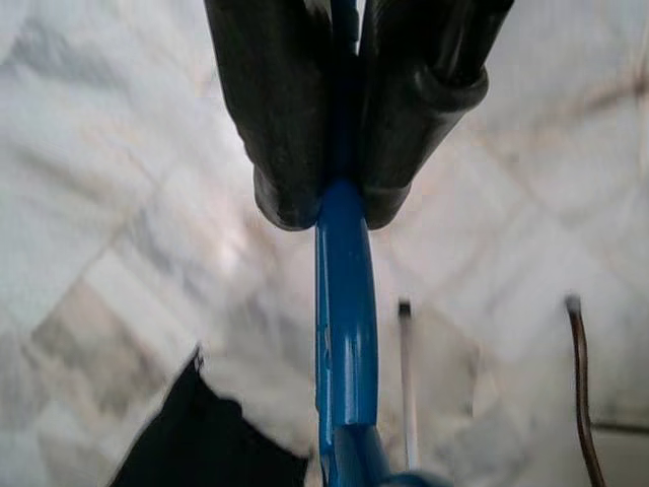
Ranking the surface at (61, 54) and the surface at (527, 430) by depth, the farther comes out as the surface at (527, 430).
The camera is separated from the surface at (624, 224) by 703 millimeters.
Of the surface at (505, 131) and the surface at (538, 410), the one nearer the lens is the surface at (505, 131).
From where the picture was taken, the surface at (58, 263) is about 819 millimeters away.
From the viewpoint of this photo, the surface at (134, 309) is 853 millimeters away.
